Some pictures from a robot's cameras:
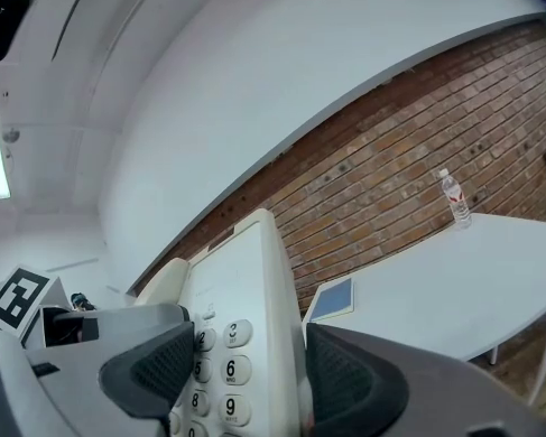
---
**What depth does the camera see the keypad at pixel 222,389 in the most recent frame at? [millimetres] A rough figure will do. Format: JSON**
{"estimate_mm": 57}

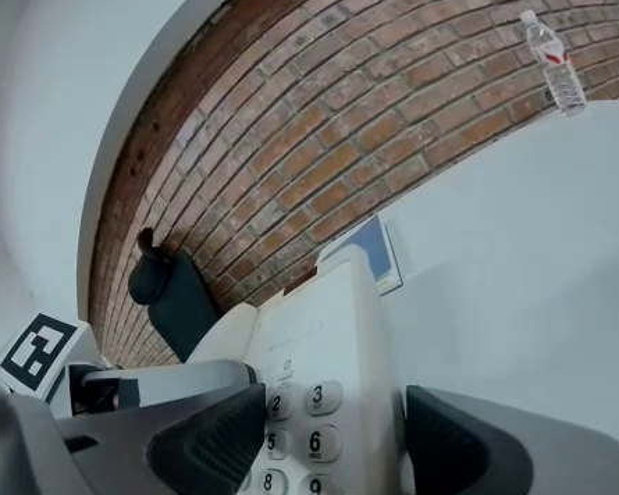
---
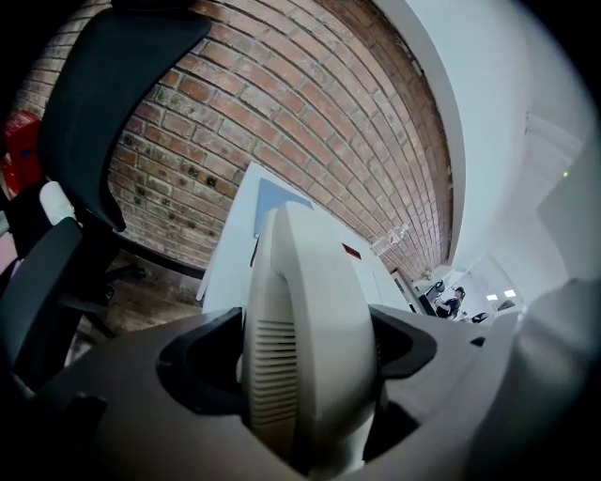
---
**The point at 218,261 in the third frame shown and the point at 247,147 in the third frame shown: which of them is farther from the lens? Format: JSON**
{"estimate": "point at 247,147 in the third frame shown"}

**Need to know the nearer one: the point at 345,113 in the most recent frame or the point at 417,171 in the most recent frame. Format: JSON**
{"estimate": "point at 345,113 in the most recent frame"}

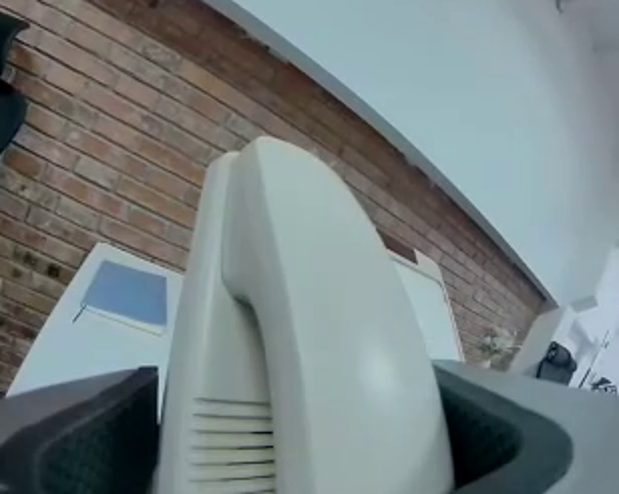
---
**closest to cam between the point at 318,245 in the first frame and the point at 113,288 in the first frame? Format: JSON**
{"estimate": "point at 318,245 in the first frame"}

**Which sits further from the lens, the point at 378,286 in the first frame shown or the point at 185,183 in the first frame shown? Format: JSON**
{"estimate": "point at 185,183 in the first frame shown"}

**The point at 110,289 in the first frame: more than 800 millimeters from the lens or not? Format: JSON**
{"estimate": true}

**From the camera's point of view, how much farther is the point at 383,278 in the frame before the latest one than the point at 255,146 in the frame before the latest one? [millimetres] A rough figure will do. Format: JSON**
{"estimate_mm": 175}

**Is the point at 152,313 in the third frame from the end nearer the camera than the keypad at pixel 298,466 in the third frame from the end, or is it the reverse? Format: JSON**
{"estimate": "keypad at pixel 298,466 in the third frame from the end"}

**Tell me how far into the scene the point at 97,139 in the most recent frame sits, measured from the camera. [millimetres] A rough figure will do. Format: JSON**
{"estimate_mm": 641}

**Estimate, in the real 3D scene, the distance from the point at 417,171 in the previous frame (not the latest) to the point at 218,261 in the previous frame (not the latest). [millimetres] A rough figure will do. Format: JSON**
{"estimate_mm": 879}

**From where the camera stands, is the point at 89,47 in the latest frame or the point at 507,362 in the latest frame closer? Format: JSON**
{"estimate": "point at 89,47 in the latest frame"}

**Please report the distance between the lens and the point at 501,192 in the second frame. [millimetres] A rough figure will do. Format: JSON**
{"estimate_mm": 215}

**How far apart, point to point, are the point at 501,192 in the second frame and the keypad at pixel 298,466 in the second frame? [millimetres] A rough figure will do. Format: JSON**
{"estimate_mm": 344}

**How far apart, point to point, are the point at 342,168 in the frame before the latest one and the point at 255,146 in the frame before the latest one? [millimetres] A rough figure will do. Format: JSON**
{"estimate_mm": 323}

